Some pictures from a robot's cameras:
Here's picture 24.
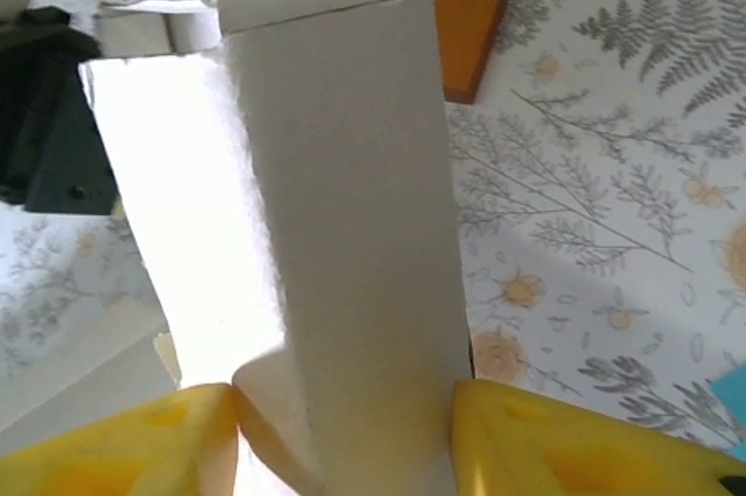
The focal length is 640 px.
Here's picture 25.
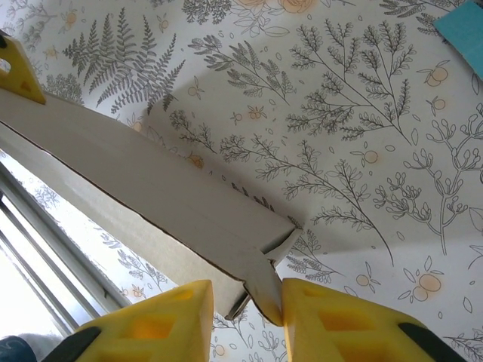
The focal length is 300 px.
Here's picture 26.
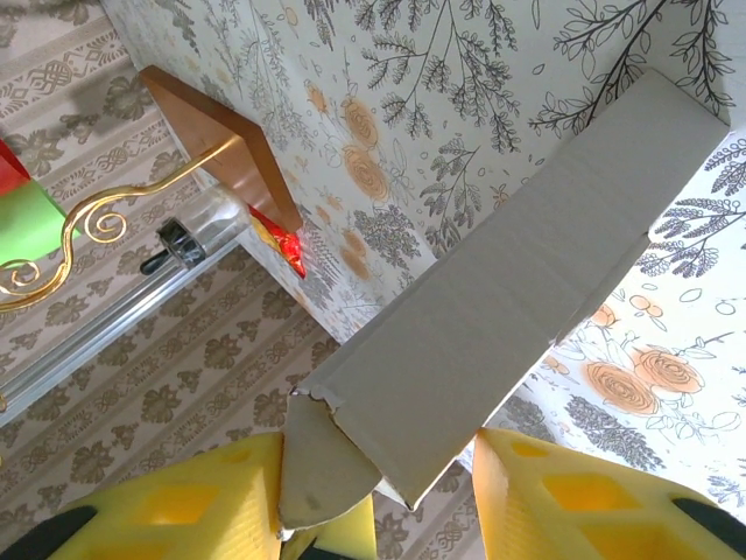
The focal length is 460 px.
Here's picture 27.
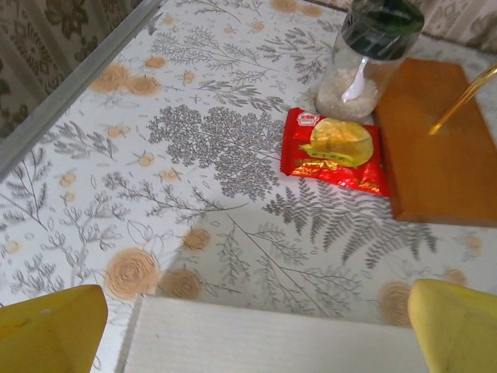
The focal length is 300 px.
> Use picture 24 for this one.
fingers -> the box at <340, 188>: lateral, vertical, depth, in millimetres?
left 1mm, up 37mm and back 1mm
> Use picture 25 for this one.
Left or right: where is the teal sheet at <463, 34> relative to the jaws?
right
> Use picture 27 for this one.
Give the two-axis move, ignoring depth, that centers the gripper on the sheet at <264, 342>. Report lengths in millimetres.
right 6mm and down 100mm
